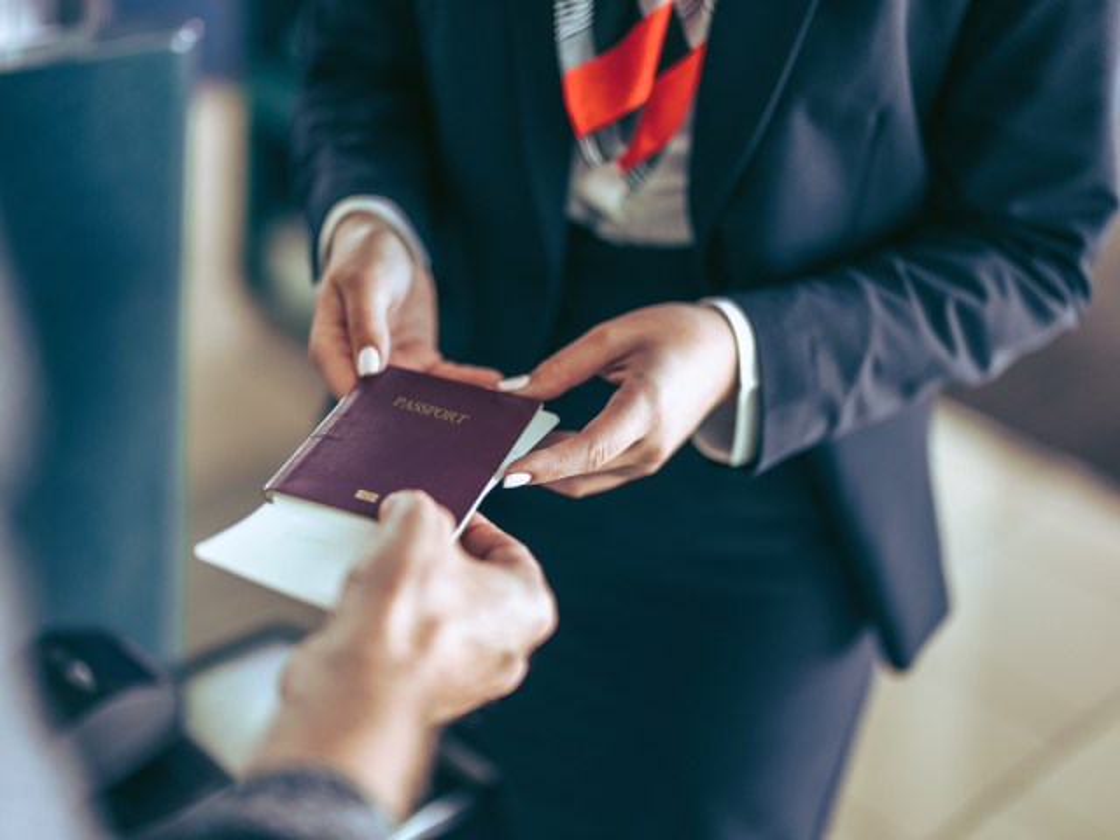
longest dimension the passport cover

about 4.8 inches

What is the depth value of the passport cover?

about 31.2 inches

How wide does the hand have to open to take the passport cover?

about 2.8 inches

